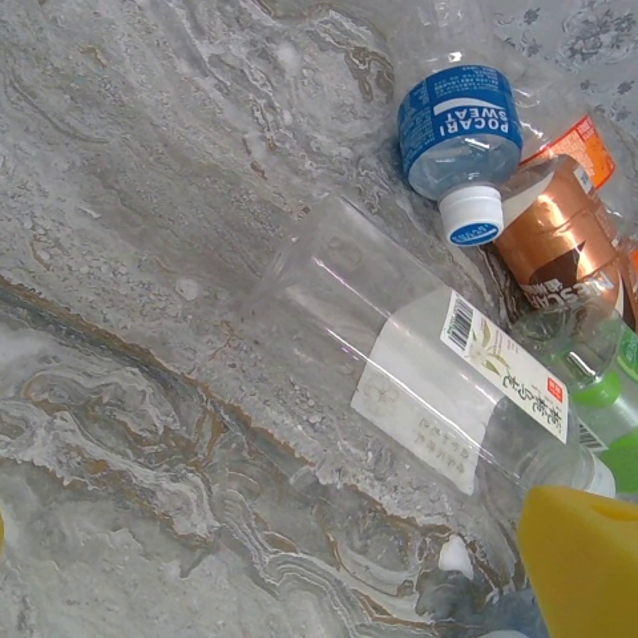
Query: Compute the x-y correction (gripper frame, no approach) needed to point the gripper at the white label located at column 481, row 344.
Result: right by 9.8 centimeters, down by 3.6 centimeters
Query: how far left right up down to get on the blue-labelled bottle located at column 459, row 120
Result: right by 10.5 centimeters, up by 4.9 centimeters
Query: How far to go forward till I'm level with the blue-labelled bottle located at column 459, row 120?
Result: 22.2 centimeters
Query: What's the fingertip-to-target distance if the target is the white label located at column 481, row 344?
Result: 16.9 centimeters
